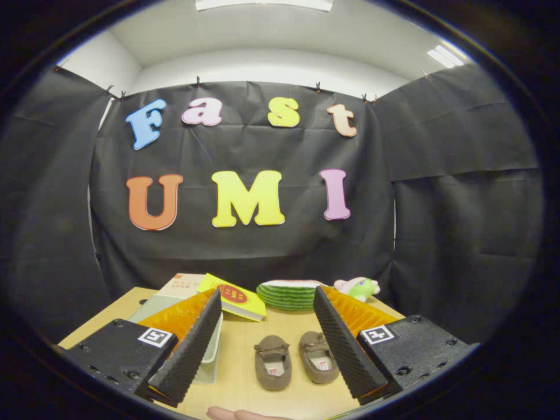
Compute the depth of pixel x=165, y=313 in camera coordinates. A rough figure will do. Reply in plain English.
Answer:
From where the picture was taken, pixel x=165, y=313 is about 3 inches away.
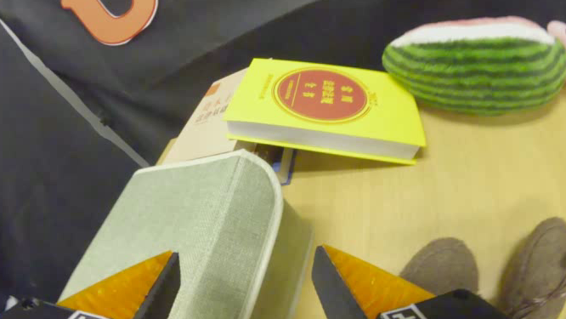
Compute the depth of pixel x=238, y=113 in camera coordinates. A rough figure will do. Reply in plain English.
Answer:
From where the picture was taken, pixel x=238, y=113 is about 14 inches away.
